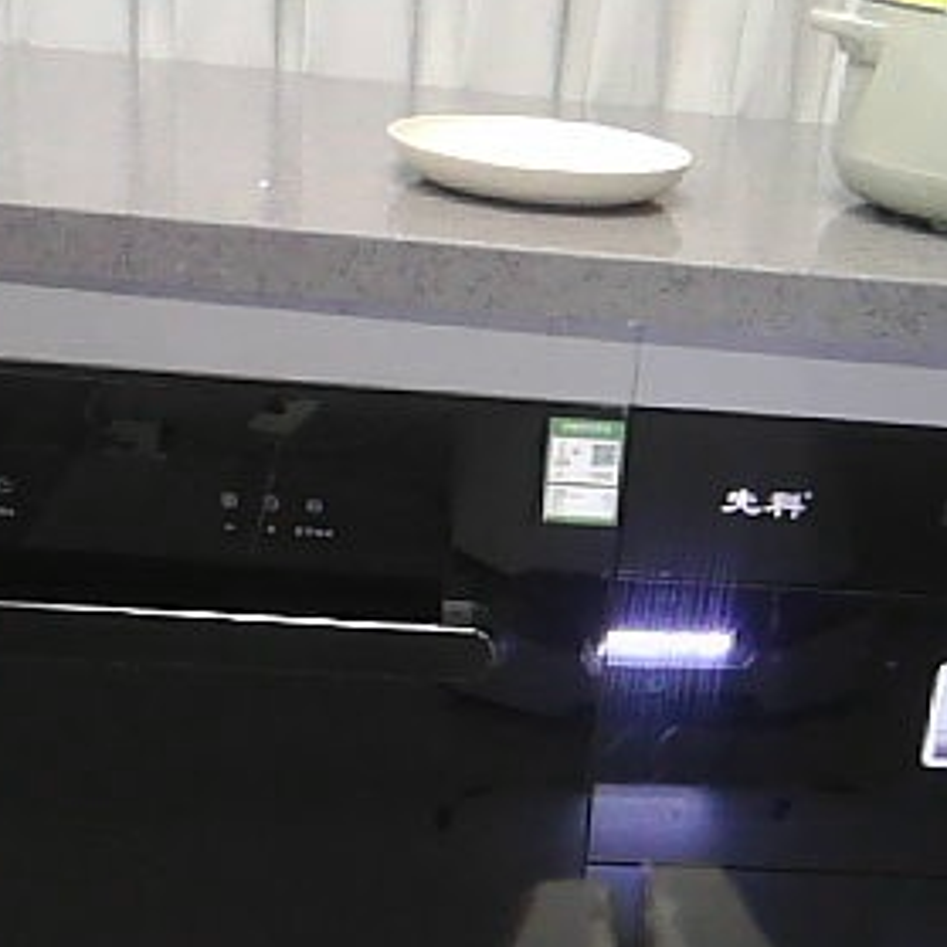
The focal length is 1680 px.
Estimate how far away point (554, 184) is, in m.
1.00
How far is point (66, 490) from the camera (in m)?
0.97
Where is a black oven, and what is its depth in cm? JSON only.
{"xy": [100, 734], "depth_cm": 102.6}
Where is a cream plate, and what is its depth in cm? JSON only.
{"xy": [561, 178], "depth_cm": 100.1}
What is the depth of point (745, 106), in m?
1.52
